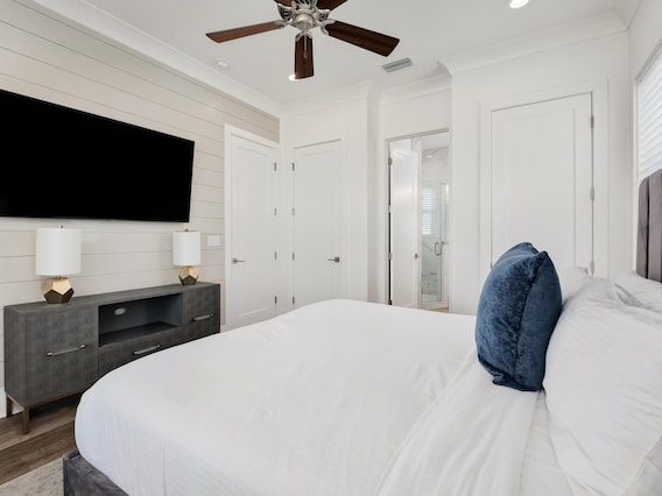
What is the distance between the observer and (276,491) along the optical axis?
0.75m

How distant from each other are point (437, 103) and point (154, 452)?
393 centimetres

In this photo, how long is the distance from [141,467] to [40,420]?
6.09 ft

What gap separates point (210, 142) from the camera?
362 centimetres

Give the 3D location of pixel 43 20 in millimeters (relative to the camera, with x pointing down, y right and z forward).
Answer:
(-1608, -2032, 2395)

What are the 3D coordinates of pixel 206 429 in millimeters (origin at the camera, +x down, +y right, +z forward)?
(488, -336, 932)

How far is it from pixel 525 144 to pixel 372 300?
2.17m

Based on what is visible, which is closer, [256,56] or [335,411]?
[335,411]

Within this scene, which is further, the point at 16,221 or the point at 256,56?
the point at 256,56

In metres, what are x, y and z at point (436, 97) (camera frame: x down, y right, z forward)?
(-1.63, 1.13, 3.84)

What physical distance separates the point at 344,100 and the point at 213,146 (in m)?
1.58

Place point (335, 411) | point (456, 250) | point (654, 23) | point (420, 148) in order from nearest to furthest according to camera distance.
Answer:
point (335, 411) → point (654, 23) → point (456, 250) → point (420, 148)

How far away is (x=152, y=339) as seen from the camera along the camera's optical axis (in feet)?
8.80

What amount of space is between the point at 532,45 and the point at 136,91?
3428mm

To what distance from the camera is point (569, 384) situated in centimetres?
86

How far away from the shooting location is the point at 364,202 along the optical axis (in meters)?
4.01

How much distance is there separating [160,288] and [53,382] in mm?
1041

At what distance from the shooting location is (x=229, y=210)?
382 centimetres

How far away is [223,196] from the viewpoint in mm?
3757

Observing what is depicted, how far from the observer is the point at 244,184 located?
4.02 m

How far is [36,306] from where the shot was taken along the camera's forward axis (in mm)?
2175

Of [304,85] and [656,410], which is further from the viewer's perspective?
[304,85]

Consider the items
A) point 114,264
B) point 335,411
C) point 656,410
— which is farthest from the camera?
point 114,264
